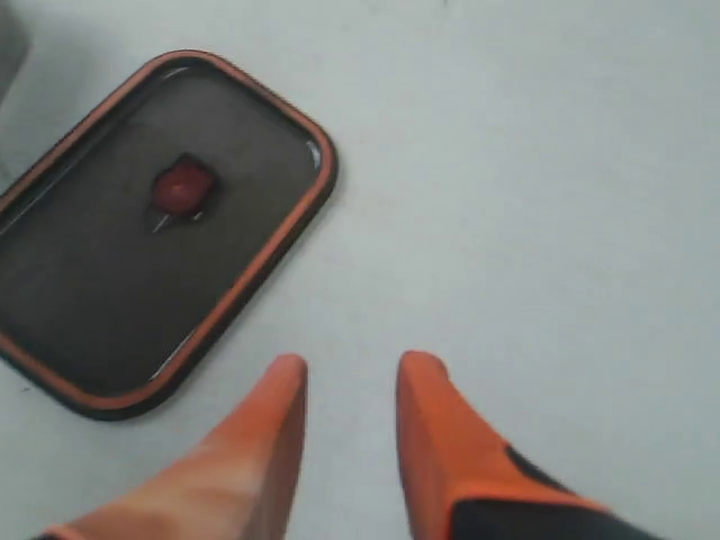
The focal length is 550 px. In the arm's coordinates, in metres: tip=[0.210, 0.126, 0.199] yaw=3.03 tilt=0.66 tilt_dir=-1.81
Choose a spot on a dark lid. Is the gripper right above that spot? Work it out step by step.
Dark lid: pixel (124, 293)
Spot straight below the gripper: (311, 407)
Gap right in the image ≈ -0.113 m
Gap up in the image ≈ 0.062 m
Image right, in the arm's axes = (cos(yaw), sin(yaw)) = (cos(3.03), sin(3.03)) = (-0.994, 0.111)
Image up, in the arm's axes = (-sin(yaw), cos(yaw)) = (-0.111, -0.994)
Move = gap right × image right + gap up × image up = -0.113 × (-0.994, 0.111) + 0.062 × (-0.111, -0.994) = (0.105, -0.074) m
Goal = tip + move = (0.210, 0.126) + (0.105, -0.074) = (0.315, 0.052) m
Length of the move = √(0.105² + (-0.074)²) = 0.128 m
Lined up (within 0.02 m)? 0.128 ≥ 0.02, so no
